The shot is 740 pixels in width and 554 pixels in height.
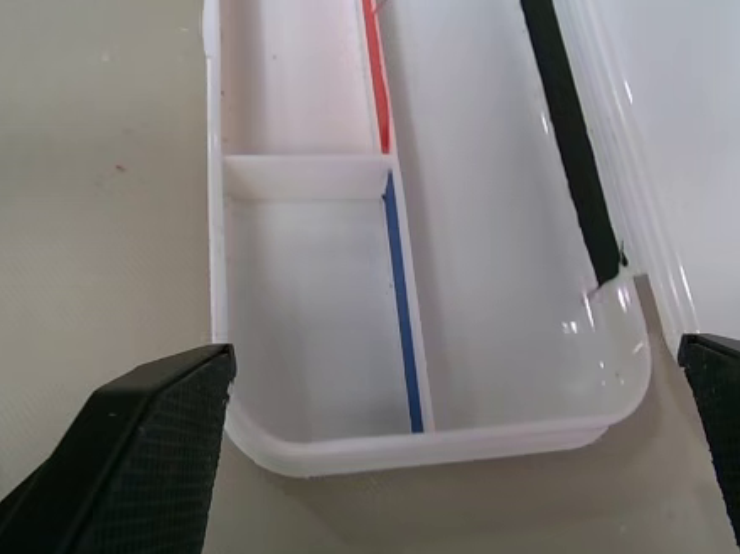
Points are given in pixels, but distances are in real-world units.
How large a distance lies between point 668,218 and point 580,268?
0.02 m

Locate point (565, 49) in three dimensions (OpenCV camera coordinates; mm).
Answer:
(51, -60, 173)

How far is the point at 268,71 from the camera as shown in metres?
0.17

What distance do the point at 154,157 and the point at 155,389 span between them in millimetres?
97

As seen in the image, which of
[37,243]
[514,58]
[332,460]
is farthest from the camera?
[514,58]

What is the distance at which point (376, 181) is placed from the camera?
15.3cm

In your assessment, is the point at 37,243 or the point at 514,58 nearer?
the point at 37,243

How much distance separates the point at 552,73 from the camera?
17.4 cm

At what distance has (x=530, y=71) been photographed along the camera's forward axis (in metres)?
0.18

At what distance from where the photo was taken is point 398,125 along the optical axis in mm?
169

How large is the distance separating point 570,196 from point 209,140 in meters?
0.09

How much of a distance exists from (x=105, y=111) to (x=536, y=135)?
0.352 ft

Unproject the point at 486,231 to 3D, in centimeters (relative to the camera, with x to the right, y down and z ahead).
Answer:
(2.8, -1.1, 15.9)

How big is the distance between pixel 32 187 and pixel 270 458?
0.09m

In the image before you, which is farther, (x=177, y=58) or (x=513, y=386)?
(x=177, y=58)

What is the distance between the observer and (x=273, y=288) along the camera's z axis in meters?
0.15

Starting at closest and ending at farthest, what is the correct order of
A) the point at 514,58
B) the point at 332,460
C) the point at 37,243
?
the point at 332,460, the point at 37,243, the point at 514,58

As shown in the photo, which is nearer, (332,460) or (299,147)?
(332,460)

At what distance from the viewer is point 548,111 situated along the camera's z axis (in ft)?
0.57

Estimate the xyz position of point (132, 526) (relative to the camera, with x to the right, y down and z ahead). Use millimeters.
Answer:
(-23, 25, 66)

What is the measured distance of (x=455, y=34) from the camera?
18.4 cm

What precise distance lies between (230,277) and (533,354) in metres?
0.07

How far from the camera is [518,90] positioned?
0.584ft
